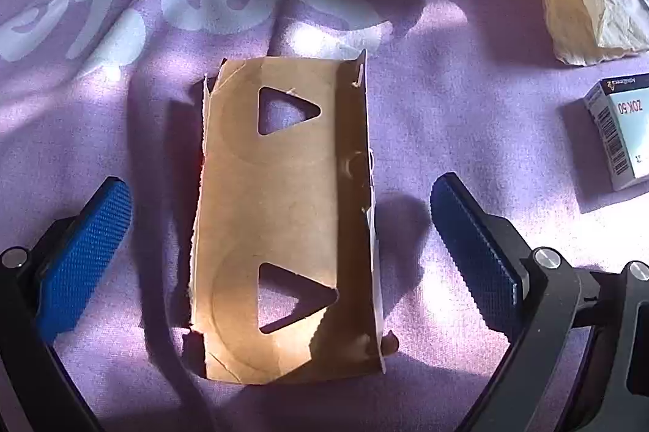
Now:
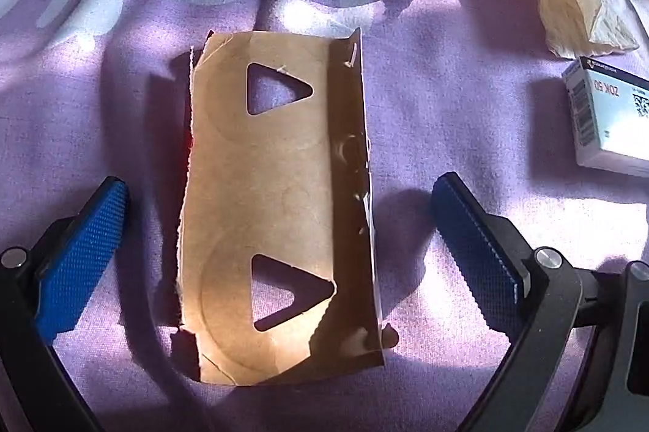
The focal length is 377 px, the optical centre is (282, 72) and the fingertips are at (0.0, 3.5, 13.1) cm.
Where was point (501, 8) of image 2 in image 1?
[507, 20]
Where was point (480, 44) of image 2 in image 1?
[486, 57]
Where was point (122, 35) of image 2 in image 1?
[145, 65]
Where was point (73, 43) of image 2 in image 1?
[100, 73]
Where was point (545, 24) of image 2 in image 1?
[552, 32]
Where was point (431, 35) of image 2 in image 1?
[437, 52]
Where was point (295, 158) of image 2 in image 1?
[302, 174]
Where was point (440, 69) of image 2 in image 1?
[445, 84]
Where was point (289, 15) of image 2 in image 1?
[299, 40]
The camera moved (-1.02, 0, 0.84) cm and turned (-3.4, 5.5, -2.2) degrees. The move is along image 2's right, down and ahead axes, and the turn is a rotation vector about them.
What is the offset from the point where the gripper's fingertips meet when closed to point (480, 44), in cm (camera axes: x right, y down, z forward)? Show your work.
Match in image 1: (486, 57)
Lens distortion: large, but it has little effect on this depth
Without the rotation = (486, 57) rotated by (3.4, -5.5, 2.2) degrees = (443, 43)
Shift in x = 443 − 480 = -37 px
Pixels from centre = 443 − 282 = 161 px
Depth = (focal length × move right − pixels from centre × move ahead) ÷ shift = (377 × (-1.02) − 161 × 0.84) ÷ (-37) = (-384.54 − 135.24) ÷ (-37) = -519.78 ÷ (-37) = 14.0 cm
Right of the camera ≈ 8.1 cm
Down from the camera ≈ -1.2 cm
From the fingertips = (right, down, depth) − fingertips = (8.1, -1.2, 14.0) − (0.0, 3.5, 13.1) = (8.1, -4.7, 0.9) cm
Would the fingertips close on that exact spot? no
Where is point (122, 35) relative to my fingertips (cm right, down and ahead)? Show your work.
Match in image 1: (145, 65)
Lens distortion: too large to triangulate
Estimated depth ≈ 14.6 cm
Right of the camera ≈ -6.6 cm
Down from the camera ≈ -1.5 cm
From the fingertips = (right, down, depth) − fingertips = (-6.6, -1.5, 14.6) − (0.0, 3.5, 13.1) = (-6.6, -5.0, 1.5) cm
Would the fingertips close on that exact spot? no
